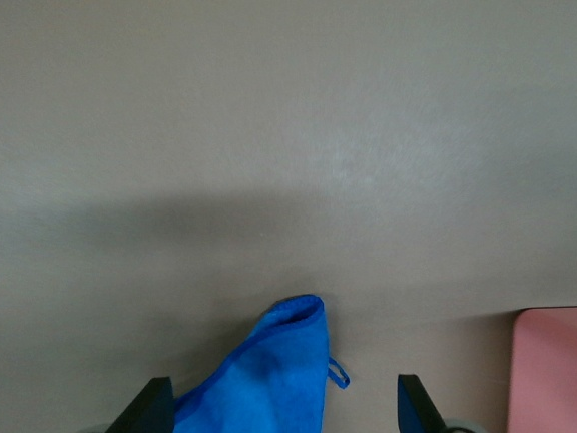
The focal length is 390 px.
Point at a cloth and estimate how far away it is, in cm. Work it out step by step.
Position in the image: (249, 425)
Opposite edges: (208, 378), (321, 426)
Span in the image = √((321 − 208)² + (426 − 378)²) = 123 px
Actual span ≈ 8.0 cm
Distance = focal length × actual span ÷ span in the image = 390 × 8.0 ÷ 123 = 25.4 cm
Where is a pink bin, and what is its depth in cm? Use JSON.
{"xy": [570, 368], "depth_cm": 20.6}
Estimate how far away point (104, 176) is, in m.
0.247
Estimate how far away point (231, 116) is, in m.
0.246
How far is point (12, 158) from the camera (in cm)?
24.2
